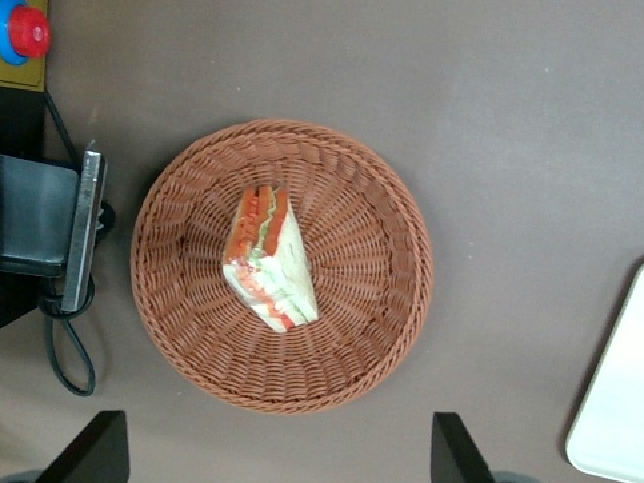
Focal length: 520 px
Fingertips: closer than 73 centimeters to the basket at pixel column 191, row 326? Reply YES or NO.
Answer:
YES
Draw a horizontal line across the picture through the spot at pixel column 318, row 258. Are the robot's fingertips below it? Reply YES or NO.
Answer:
YES
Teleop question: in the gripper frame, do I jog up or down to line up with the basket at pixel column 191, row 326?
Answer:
down
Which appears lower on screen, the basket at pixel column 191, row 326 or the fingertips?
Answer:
the fingertips
